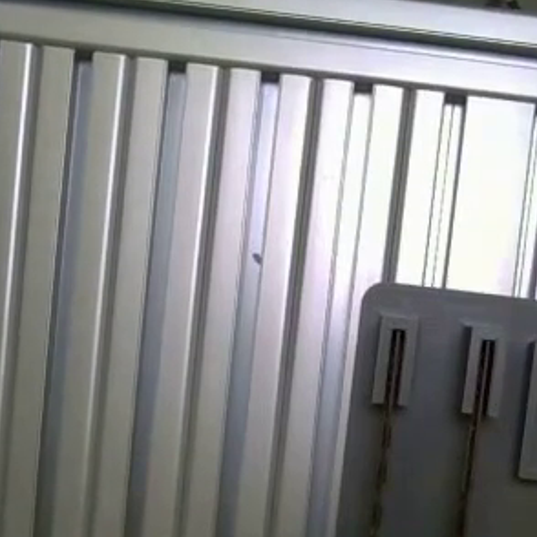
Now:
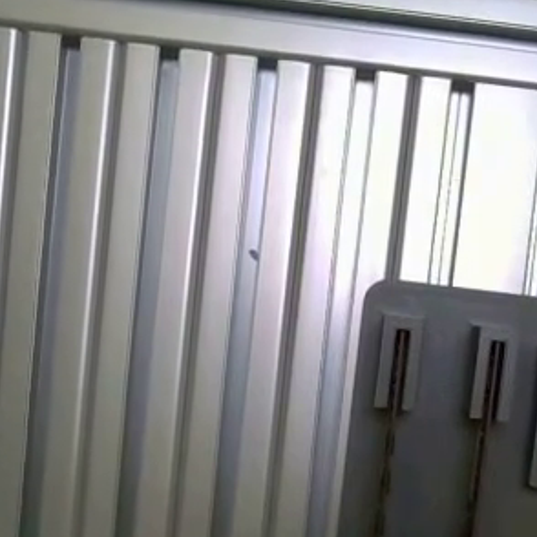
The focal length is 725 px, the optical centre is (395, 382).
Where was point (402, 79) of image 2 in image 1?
[398, 92]
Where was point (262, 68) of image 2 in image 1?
[264, 81]
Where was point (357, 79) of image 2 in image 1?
[355, 92]
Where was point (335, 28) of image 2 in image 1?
[337, 44]
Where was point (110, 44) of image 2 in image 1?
[121, 59]
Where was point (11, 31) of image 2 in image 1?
[27, 46]
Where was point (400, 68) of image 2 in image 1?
[398, 82]
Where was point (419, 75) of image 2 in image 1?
[414, 88]
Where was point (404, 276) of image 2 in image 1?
[400, 279]
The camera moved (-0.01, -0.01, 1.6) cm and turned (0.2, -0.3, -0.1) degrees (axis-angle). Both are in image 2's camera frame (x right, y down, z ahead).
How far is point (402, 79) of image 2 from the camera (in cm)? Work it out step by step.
In image 1: (398, 92)
Lens distortion: small
With the camera's turn undone = (398, 92) rotated by (-0.2, 0.3, 0.1) degrees = (402, 95)
Disparity in y = 95 - 79 = 16 px
Pixels from centre = 95 - 382 = -287 px
Depth = (focal length × move down - pixels from centre × move ahead) / disparity = (725 × (-0.01) - (-287) × 1.6) / 16 = (-7.25 - (-459.2)) / 16 = 451.95 / 16 = 28.2 cm
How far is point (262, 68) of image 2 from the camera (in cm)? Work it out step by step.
In image 1: (264, 81)
Lens distortion: small
With the camera's turn undone = (264, 81) rotated by (-0.2, 0.3, 0.1) degrees = (269, 84)
Disparity in y = 84 - 68 = 16 px
Pixels from centre = 84 - 382 = -298 px
Depth = (focal length × move down - pixels from centre × move ahead) / disparity = (725 × (-0.01) - (-298) × 1.6) / 16 = (-7.25 - (-476.8)) / 16 = 469.55 / 16 = 29.3 cm
